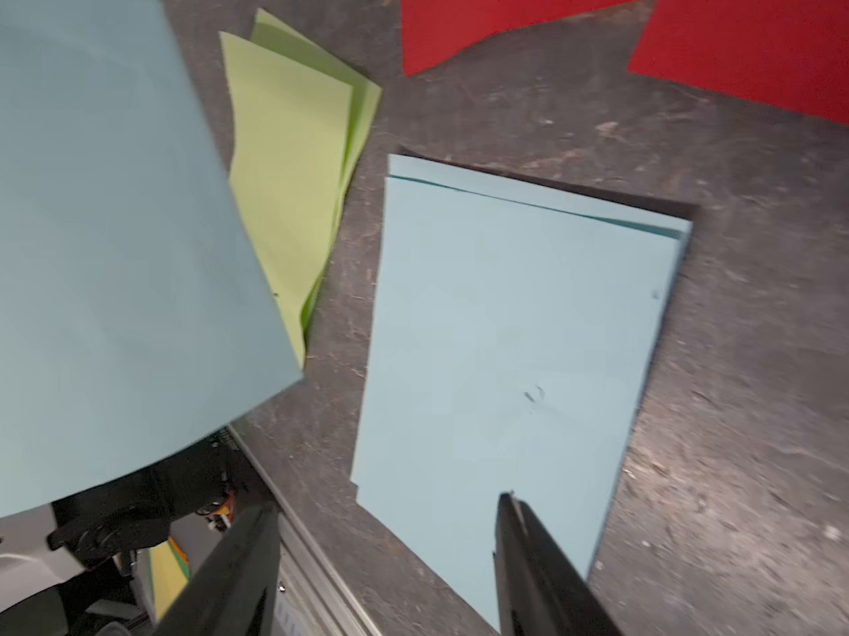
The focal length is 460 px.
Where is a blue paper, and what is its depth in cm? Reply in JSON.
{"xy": [526, 276], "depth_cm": 20.9}
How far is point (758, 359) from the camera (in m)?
0.153
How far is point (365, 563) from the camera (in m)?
0.329
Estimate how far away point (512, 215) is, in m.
0.209
